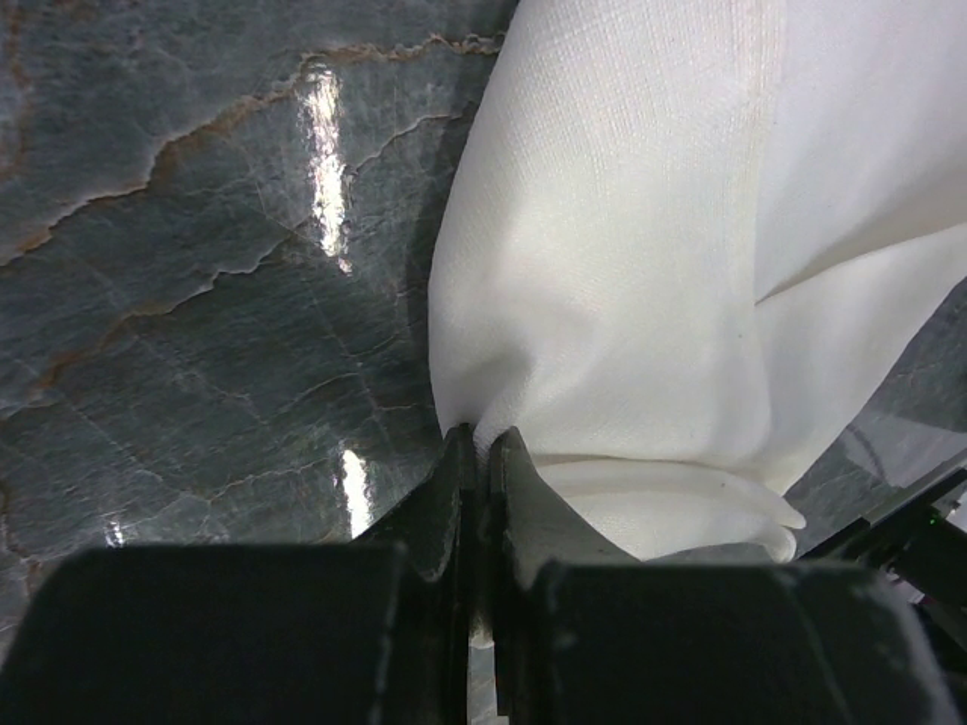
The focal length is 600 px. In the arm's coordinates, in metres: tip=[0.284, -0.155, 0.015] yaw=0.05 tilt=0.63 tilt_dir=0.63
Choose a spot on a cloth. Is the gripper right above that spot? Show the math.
Cloth: at (703, 233)
Where the gripper would land: (472, 424)
Error right in the image ≈ 0.072 m
Error up in the image ≈ 0.039 m
Image right, in the arm's axes = (cos(yaw), sin(yaw)) = (cos(0.05), sin(0.05)) = (0.999, 0.050)
Image up, in the arm's axes = (-sin(yaw), cos(yaw)) = (-0.050, 0.999)
Move = error right · image right + error up · image up = 0.072 · (0.999, 0.050) + 0.039 · (-0.050, 0.999) = (0.070, 0.043) m
New position = tip + move = (0.284, -0.155) + (0.070, 0.043) = (0.354, -0.112) m
Distance to move = √(0.070² + 0.043²) = 0.082 m
Lined up (within 0.02 m)? 0.082 ≥ 0.02, so no
